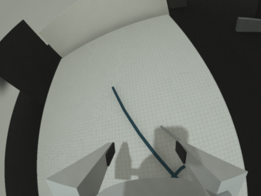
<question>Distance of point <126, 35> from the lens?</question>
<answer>About 16.3 inches.</answer>
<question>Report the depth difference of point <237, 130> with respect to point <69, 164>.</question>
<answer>About 14.6 inches.</answer>
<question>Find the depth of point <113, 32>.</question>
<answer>About 18.3 inches.</answer>
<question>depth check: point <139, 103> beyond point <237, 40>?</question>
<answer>No.</answer>
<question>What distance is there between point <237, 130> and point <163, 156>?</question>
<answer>About 33.8 inches.</answer>
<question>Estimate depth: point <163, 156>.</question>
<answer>About 7.3 inches.</answer>
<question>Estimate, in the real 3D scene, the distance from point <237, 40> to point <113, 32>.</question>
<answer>About 60.5 inches.</answer>
